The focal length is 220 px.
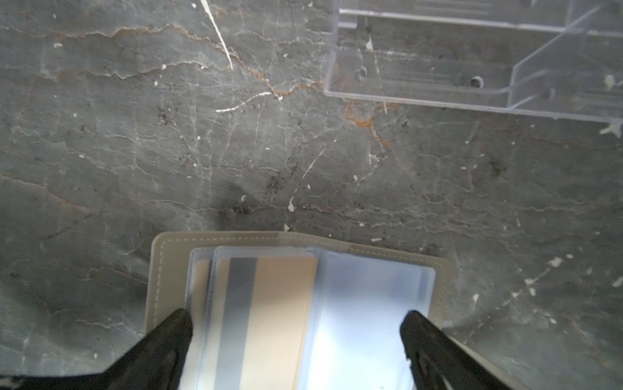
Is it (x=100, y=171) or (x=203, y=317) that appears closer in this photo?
(x=203, y=317)

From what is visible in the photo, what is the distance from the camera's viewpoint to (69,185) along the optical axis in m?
0.13

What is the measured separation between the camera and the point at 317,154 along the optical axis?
0.12 m

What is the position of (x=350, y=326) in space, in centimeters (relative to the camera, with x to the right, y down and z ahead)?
(2.8, 6.8, 12.2)

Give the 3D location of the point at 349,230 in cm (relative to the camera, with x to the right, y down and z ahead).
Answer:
(2.8, 1.9, 12.7)

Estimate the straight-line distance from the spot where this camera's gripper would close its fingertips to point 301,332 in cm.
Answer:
3.0

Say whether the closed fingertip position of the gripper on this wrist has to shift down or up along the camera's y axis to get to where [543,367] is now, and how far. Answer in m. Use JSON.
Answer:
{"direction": "down", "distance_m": 0.045}

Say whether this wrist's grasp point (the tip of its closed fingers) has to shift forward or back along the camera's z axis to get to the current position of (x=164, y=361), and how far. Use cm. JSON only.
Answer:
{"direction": "back", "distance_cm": 1.8}

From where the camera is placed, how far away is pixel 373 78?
119 mm

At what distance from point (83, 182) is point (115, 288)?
63 mm

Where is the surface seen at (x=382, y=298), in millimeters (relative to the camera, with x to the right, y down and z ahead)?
(46, 54, 122)

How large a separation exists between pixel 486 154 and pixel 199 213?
0.17 metres

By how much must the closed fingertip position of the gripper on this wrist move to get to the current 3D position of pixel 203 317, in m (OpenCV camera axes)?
(-0.043, 0.000, 0.001)

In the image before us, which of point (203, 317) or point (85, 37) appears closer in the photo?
point (203, 317)

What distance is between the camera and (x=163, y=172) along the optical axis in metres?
0.13

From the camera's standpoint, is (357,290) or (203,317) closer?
(203,317)

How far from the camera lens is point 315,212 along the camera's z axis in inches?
4.98

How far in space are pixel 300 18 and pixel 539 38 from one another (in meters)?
0.13

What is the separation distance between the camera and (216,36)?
120 millimetres

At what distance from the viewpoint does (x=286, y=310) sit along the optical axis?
114 mm

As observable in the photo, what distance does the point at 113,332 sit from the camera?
0.447ft

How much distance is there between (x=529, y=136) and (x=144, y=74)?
0.22 m

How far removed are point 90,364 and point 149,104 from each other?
0.516ft

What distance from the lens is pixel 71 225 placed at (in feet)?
0.43
